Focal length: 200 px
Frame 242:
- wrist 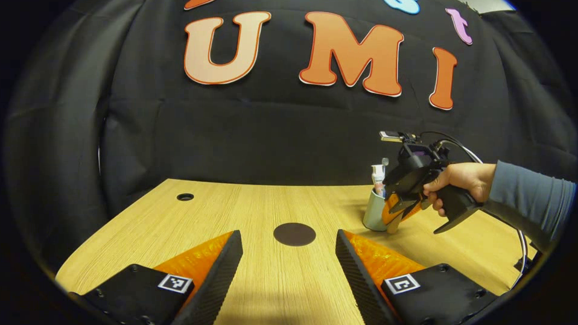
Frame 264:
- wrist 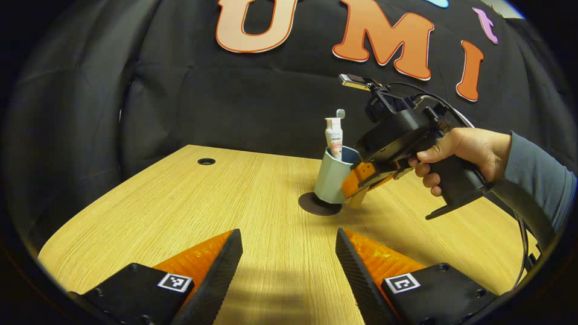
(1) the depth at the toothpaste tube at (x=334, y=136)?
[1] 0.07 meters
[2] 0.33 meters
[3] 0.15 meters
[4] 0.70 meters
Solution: 2
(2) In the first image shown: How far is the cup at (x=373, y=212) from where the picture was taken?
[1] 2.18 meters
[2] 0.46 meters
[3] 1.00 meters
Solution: 2
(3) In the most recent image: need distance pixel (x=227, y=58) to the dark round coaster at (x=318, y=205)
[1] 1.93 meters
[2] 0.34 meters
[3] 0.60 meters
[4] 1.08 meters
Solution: 3
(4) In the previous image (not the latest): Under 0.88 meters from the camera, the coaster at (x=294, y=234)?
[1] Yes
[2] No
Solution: 1
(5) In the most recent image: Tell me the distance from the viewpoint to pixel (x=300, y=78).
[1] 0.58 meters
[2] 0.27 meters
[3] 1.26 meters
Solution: 1
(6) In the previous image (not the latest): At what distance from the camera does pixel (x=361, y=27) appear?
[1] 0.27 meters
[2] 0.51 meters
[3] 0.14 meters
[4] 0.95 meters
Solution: 2
